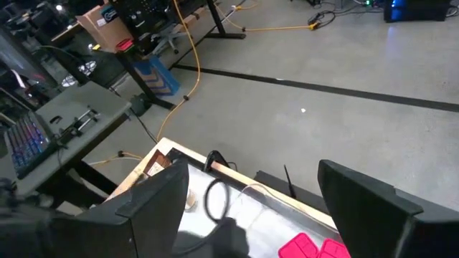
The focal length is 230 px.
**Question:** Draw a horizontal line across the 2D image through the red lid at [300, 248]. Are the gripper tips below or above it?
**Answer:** above

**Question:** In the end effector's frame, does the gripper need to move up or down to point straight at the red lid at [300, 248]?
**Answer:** down

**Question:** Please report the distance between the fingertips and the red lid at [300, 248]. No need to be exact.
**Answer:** 39 cm

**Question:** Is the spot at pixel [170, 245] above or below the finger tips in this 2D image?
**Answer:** below

